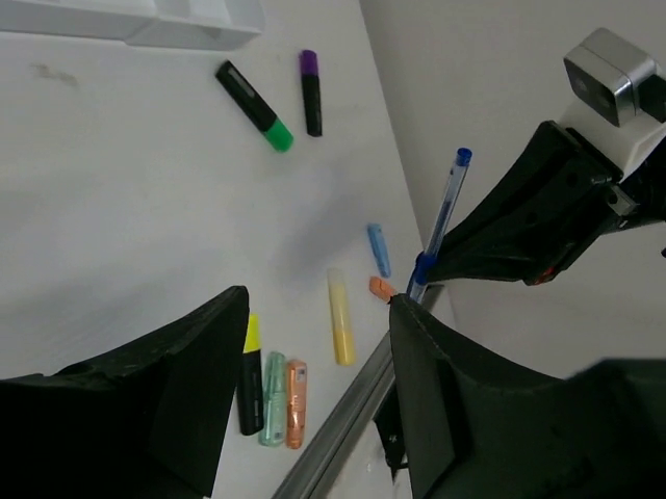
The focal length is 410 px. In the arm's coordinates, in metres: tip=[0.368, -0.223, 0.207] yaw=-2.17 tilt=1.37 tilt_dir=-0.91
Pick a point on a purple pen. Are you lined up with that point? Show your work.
Purple pen: pixel (308, 57)
Going straight down, the gripper lands at: (65, 331)
Error right in the picture ≈ 0.196 m
Error up in the picture ≈ 0.354 m
Picture right, in the arm's axes = (cos(yaw), sin(yaw)) = (cos(-2.17), sin(-2.17)) = (-0.564, -0.826)
Picture up, in the arm's axes = (-sin(yaw), cos(yaw)) = (0.826, -0.564)
Move = error right · picture right + error up · picture up = 0.196 · (-0.564, -0.826) + 0.354 · (0.826, -0.564) = (0.182, -0.362) m
Goal = tip + move = (0.368, -0.223) + (0.182, -0.362) = (0.550, -0.585) m
Length of the move = √(0.182² + (-0.362)²) = 0.405 m
Lined up (within 0.02 m)? 0.405 ≥ 0.02, so no
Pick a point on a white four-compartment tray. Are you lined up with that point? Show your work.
White four-compartment tray: pixel (204, 25)
Going straight down, the gripper lands at: (65, 331)
Error right in the picture ≈ 0.031 m
Error up in the picture ≈ 0.242 m
Picture right, in the arm's axes = (cos(yaw), sin(yaw)) = (cos(-2.17), sin(-2.17)) = (-0.564, -0.826)
Picture up, in the arm's axes = (-sin(yaw), cos(yaw)) = (0.826, -0.564)
Move = error right · picture right + error up · picture up = 0.031 · (-0.564, -0.826) + 0.242 · (0.826, -0.564) = (0.182, -0.162) m
Goal = tip + move = (0.368, -0.223) + (0.182, -0.162) = (0.550, -0.385) m
Length of the move = √(0.182² + (-0.162)²) = 0.244 m
Lined up (within 0.02 m)? 0.244 ≥ 0.02, so no
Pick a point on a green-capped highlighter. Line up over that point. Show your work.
Green-capped highlighter: pixel (272, 437)
Going straight down, the gripper lands at: (65, 331)
Error right in the picture ≈ 0.188 m
Error up in the picture ≈ -0.075 m
Picture right, in the arm's axes = (cos(yaw), sin(yaw)) = (cos(-2.17), sin(-2.17)) = (-0.564, -0.826)
Picture up, in the arm's axes = (-sin(yaw), cos(yaw)) = (0.826, -0.564)
Move = error right · picture right + error up · picture up = 0.188 · (-0.564, -0.826) + (-0.075) · (0.826, -0.564) = (-0.168, -0.113) m
Goal = tip + move = (0.368, -0.223) + (-0.168, -0.113) = (0.200, -0.336) m
Length of the move = √((-0.168)² + (-0.113)²) = 0.202 m
Lined up before moving (within 0.02 m)? 0.202 ≥ 0.02, so no
